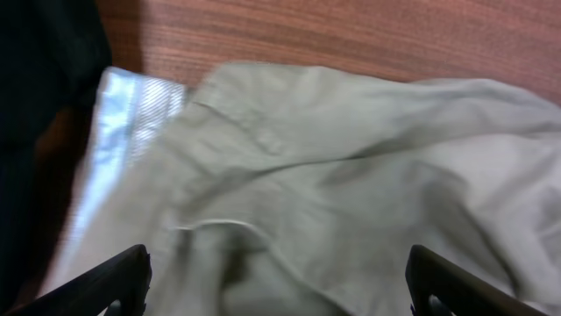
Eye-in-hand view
Depth to the spot at [279, 194], please. Roughly is fine.
About 195 mm.
what depth is the spot at [25, 32] at
Roughly is fine.
About 125 mm.
What's the depth to the spot at [298, 192]? Roughly is fine.
About 197 mm.
